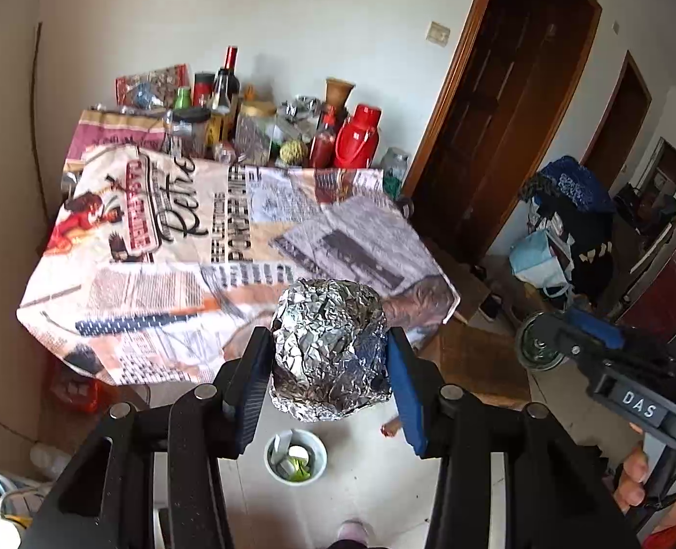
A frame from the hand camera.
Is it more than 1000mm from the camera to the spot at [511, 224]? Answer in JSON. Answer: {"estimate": true}
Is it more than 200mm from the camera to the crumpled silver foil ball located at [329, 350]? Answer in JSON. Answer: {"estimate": false}
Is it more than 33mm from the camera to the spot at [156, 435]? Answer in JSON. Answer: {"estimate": true}
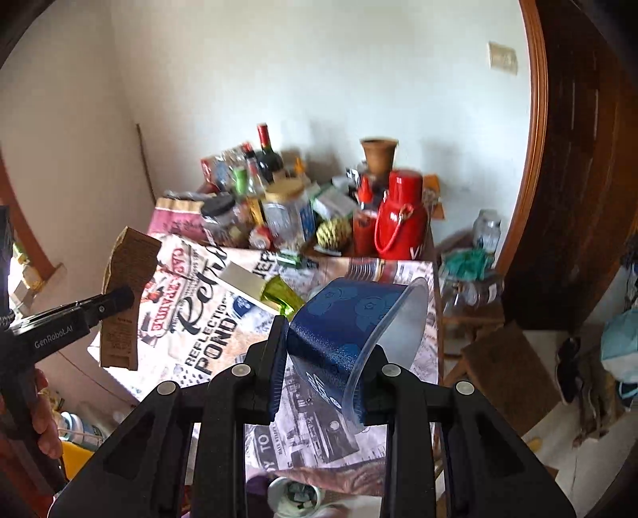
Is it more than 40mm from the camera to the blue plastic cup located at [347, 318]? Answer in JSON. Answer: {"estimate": true}
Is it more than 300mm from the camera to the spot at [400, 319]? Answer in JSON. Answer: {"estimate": false}
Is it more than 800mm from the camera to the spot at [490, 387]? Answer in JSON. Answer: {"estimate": false}
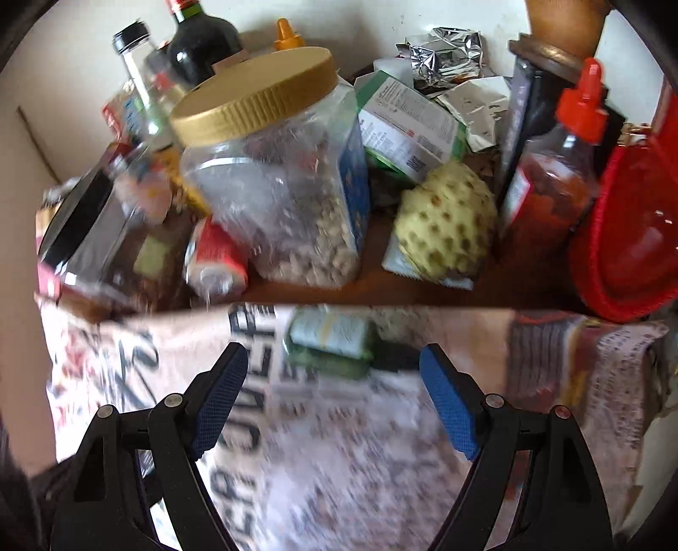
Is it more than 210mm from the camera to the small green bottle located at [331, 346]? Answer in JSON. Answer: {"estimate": false}
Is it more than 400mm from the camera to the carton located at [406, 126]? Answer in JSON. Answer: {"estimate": false}
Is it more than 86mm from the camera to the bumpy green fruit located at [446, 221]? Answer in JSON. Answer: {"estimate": true}
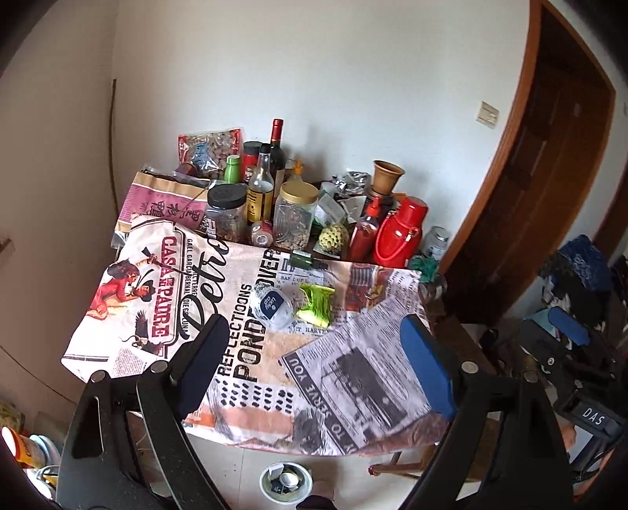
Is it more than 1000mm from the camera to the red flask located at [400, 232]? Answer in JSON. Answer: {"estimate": false}
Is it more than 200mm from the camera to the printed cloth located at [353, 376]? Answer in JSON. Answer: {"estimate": true}
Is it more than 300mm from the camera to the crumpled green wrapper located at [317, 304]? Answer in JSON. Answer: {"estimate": true}
